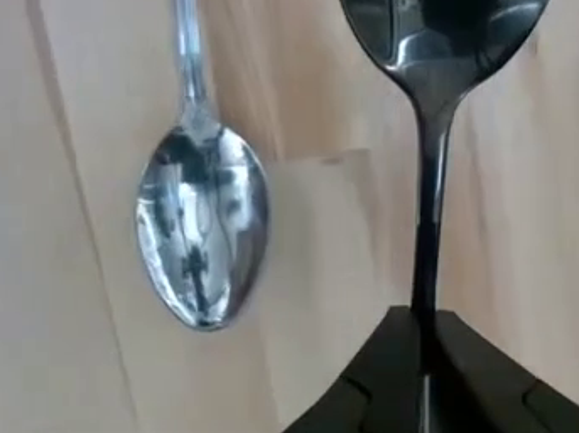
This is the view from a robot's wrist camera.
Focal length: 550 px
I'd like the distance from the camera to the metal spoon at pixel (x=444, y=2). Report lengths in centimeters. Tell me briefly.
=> Looks like 8.9cm.
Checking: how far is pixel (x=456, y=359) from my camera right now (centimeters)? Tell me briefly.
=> 7.6cm or so.
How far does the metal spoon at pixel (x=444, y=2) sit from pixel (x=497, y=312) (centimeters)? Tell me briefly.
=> Looks like 12.3cm.
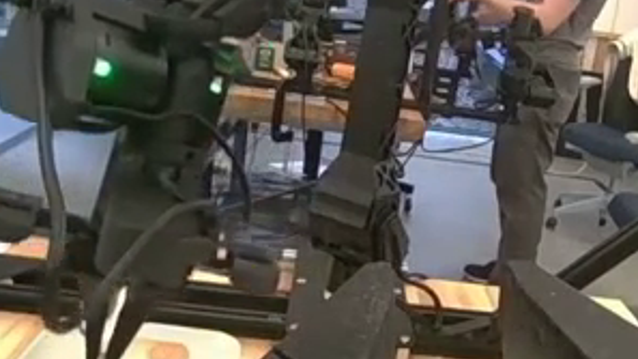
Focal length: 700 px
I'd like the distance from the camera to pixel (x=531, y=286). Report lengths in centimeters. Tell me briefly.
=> Looks like 9.2cm.
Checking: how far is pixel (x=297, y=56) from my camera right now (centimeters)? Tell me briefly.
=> 203.7cm or so.
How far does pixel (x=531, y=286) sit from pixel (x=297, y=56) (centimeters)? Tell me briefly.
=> Looks like 198.1cm.
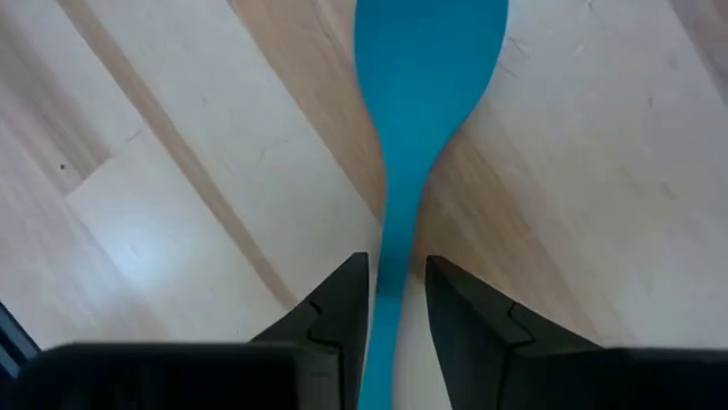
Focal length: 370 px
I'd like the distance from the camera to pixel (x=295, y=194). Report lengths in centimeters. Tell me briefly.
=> Looks like 11.3cm.
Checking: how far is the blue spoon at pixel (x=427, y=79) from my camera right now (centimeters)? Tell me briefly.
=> 9.3cm or so.
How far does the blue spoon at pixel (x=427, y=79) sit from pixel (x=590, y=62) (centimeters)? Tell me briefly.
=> Looks like 4.2cm.
